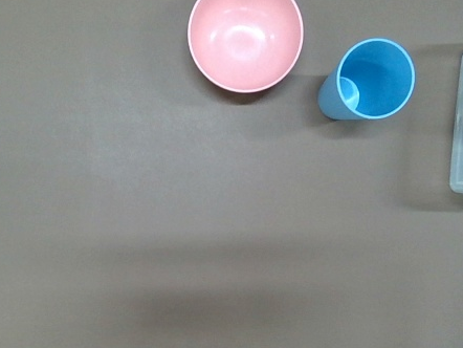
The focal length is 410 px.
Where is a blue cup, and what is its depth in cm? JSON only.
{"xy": [370, 84], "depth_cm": 50.3}
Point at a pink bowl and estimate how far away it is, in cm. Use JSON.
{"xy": [244, 26], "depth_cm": 51.3}
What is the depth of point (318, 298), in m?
0.557
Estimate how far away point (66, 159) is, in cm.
53.8
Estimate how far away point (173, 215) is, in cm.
54.5
